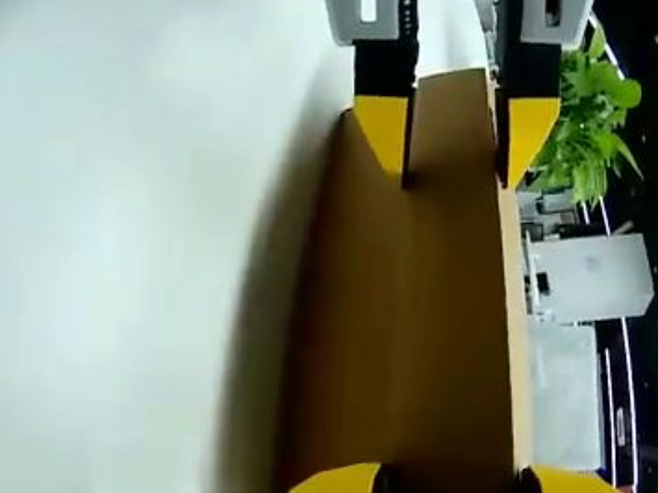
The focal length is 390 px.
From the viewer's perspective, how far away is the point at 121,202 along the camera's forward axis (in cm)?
11.4

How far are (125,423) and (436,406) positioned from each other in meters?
0.10

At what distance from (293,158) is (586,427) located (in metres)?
1.13

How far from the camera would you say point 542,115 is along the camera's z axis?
136mm

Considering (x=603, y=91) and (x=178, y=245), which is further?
(x=603, y=91)

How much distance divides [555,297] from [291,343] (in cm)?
497.3

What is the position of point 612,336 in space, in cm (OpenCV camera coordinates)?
(355.5, 110.2, 390.2)

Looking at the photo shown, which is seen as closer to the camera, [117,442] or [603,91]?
[117,442]

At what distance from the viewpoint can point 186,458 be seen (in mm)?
113

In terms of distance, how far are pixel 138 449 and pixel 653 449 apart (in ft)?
18.55

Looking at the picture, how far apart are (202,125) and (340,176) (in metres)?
0.09

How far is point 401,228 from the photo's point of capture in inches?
6.51

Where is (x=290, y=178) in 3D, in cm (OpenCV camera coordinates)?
(-2.1, -3.4, 19.6)

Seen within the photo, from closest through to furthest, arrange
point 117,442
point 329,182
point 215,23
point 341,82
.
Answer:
point 117,442 < point 215,23 < point 329,182 < point 341,82

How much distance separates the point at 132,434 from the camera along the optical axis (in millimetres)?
99

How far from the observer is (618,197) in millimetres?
3944

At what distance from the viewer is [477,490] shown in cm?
9.3

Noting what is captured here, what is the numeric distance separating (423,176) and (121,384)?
0.15 meters

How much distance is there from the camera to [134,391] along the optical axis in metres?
0.10

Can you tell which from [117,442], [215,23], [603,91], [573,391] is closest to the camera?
[117,442]

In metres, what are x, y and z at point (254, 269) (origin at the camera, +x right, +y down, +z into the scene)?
(-0.032, 0.009, 0.165)

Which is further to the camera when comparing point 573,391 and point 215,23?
point 573,391

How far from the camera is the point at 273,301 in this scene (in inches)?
6.78
